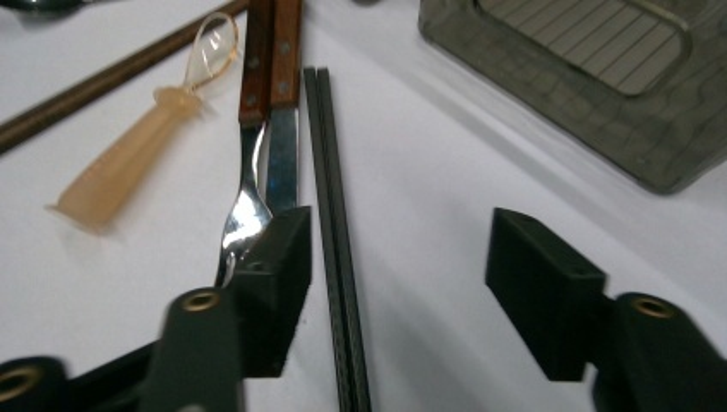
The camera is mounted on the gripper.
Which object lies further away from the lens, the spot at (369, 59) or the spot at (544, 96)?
The spot at (369, 59)

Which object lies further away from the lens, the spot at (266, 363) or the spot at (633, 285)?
The spot at (633, 285)

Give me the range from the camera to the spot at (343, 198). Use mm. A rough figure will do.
159mm

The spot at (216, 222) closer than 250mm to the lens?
Yes

